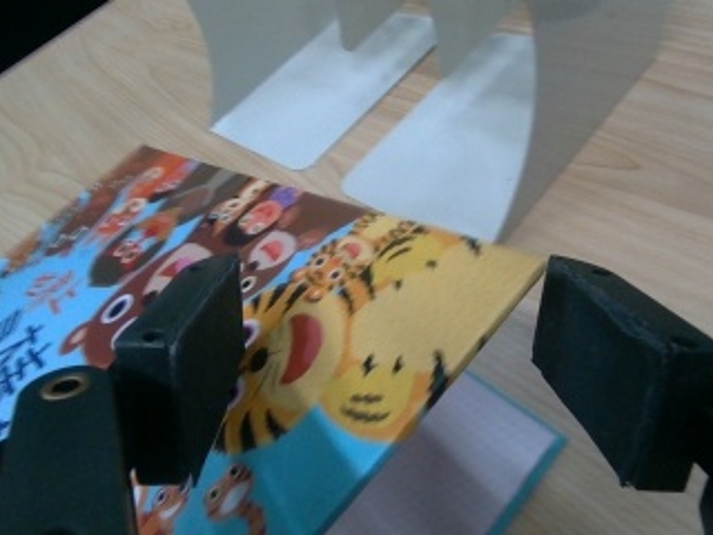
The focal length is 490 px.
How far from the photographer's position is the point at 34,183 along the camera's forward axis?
12.25 inches

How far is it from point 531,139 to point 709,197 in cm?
7.4

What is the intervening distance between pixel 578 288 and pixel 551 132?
0.338 feet

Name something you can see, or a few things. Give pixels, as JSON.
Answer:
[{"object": "cover", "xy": [362, 335]}]

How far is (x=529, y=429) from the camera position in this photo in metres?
0.149

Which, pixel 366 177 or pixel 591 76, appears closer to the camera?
pixel 591 76

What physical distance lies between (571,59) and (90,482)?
169 millimetres

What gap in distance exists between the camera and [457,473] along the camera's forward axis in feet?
0.484

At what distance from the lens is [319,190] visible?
0.767 ft

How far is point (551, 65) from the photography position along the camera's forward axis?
14.7 centimetres

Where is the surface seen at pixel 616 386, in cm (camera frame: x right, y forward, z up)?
(4.1, 7.7, -1.9)

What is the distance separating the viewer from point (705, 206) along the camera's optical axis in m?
0.176

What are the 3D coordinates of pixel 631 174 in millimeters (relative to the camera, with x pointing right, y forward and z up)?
(108, 192, 36)

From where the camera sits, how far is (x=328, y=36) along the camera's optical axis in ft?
1.023

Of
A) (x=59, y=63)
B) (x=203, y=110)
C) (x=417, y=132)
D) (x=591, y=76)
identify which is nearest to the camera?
(x=591, y=76)

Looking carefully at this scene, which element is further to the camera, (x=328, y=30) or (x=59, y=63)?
(x=59, y=63)

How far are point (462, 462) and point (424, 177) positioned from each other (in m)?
0.123

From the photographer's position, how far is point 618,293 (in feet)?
0.269
